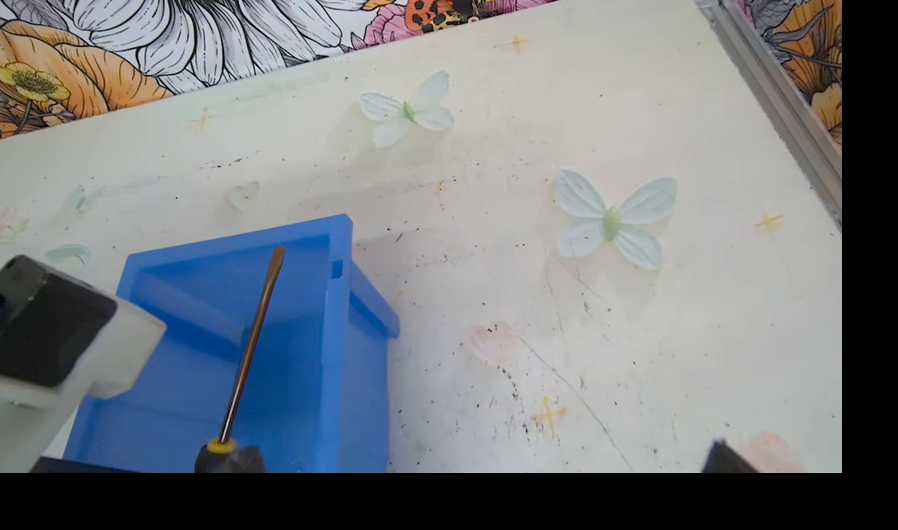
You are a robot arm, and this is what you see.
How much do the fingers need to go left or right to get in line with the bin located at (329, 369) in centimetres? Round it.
Left by 8cm
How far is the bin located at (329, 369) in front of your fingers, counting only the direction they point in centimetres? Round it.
11cm
